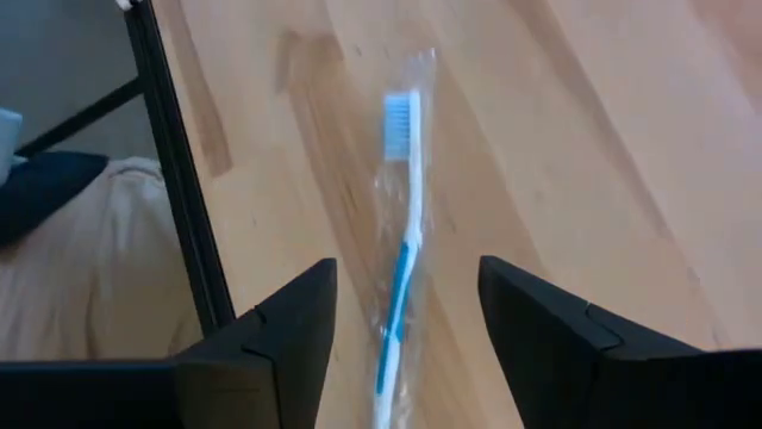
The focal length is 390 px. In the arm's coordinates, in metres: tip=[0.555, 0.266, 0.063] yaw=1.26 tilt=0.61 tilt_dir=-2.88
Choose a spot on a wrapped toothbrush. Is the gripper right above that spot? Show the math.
Wrapped toothbrush: pixel (400, 257)
Where the gripper would land: (450, 273)
Offset right in the picture ≈ -0.020 m
Offset up in the picture ≈ 0.006 m
Picture right, in the arm's axes = (cos(yaw), sin(yaw)) = (cos(1.26), sin(1.26)) = (0.306, 0.952)
Picture up, in the arm's axes = (-sin(yaw), cos(yaw)) = (-0.952, 0.306)
Move = offset right · picture right + offset up · picture up = -0.020 · (0.306, 0.952) + 0.006 · (-0.952, 0.306) = (-0.012, -0.017) m
New position = tip + move = (0.555, 0.266) + (-0.012, -0.017) = (0.543, 0.249) m
Distance to move = √((-0.012)² + (-0.017)²) = 0.021 m
Lined up (within 0.02 m)? 0.021 ≥ 0.02, so no
